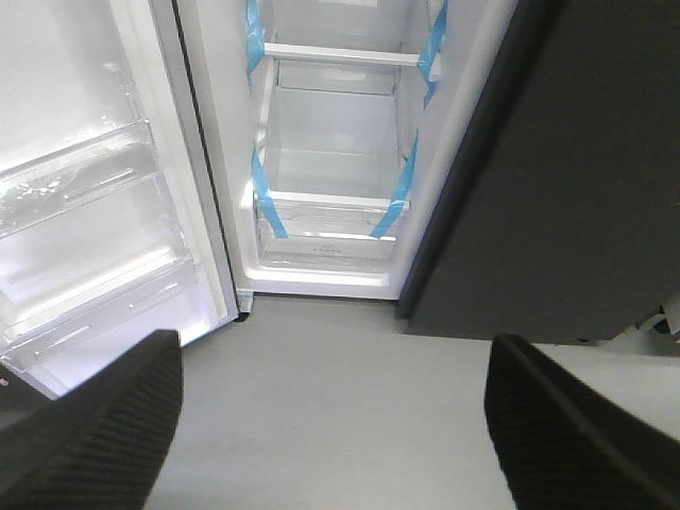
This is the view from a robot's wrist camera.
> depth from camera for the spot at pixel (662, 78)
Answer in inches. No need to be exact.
23 inches from the camera.
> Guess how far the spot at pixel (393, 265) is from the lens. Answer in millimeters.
1137 millimeters or so.
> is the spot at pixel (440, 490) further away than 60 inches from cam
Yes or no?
No
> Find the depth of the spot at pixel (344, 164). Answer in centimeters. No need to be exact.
It's 133 centimeters away.
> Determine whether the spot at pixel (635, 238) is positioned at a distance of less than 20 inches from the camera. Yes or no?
No
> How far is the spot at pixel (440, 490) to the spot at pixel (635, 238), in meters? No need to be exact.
Around 0.61 meters, point to point.
